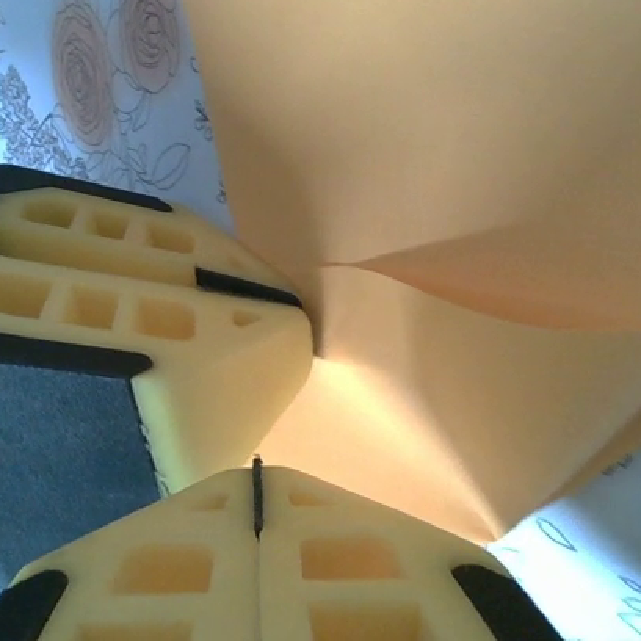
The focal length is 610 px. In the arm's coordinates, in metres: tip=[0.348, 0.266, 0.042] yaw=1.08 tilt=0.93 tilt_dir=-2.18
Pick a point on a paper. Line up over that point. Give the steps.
Paper: at (450, 77)
Where the gripper would land: (387, 427)
Gap right in the image ~ 0.007 m
Gap up in the image ~ 0.061 m
Image right, in the arm's axes = (cos(yaw), sin(yaw)) = (cos(1.08), sin(1.08)) = (0.471, 0.882)
Image up, in the arm's axes = (-sin(yaw), cos(yaw)) = (-0.882, 0.471)
Move = gap right * image right + gap up * image up = 0.007 * (0.471, 0.882) + 0.061 * (-0.882, 0.471) = (-0.051, 0.035) m
Goal = tip + move = (0.348, 0.266) + (-0.051, 0.035) = (0.297, 0.301) m
Distance to move = sqrt((-0.051)**2 + 0.035**2) = 0.062 m
Lined up already (within 0.02 m)? 0.062 >= 0.02, so no
